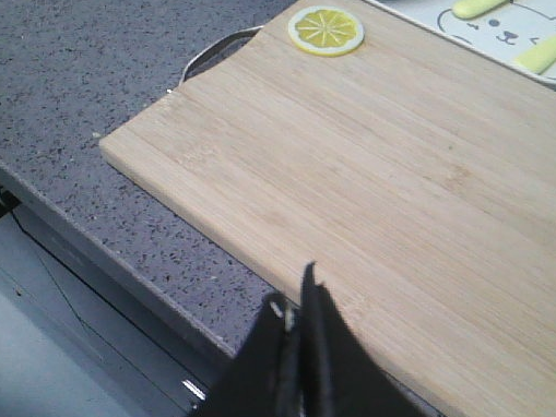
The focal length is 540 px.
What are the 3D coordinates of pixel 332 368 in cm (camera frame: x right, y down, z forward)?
(0.8, 2.4, 8.3)

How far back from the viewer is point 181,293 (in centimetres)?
29.7

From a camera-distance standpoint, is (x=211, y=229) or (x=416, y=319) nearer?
(x=416, y=319)

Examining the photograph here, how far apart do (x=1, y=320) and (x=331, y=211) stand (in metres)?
1.15

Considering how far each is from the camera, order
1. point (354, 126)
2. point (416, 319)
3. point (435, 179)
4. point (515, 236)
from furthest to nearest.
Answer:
point (354, 126) → point (435, 179) → point (515, 236) → point (416, 319)

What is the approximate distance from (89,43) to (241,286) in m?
0.24

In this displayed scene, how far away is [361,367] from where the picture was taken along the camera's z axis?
3.26 inches

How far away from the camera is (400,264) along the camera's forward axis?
0.956ft

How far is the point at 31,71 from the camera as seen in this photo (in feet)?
1.29

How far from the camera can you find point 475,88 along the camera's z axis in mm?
374

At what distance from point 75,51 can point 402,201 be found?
0.888ft

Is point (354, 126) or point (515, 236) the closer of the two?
point (515, 236)

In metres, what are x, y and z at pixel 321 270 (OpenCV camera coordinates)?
(0.023, 0.033, 0.289)

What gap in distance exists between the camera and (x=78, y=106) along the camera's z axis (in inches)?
14.78

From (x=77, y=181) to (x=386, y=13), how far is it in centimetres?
26.5

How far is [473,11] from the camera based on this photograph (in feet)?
1.45

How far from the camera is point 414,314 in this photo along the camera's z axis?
27.5 cm

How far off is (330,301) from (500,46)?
1.272 ft

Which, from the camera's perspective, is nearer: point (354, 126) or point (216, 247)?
point (216, 247)

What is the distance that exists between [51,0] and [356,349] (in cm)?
45.2

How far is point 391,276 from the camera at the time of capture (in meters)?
0.29

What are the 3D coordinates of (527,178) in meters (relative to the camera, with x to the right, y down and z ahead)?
(0.153, -0.018, 0.328)

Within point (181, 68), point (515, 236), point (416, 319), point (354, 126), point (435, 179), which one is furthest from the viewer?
point (181, 68)
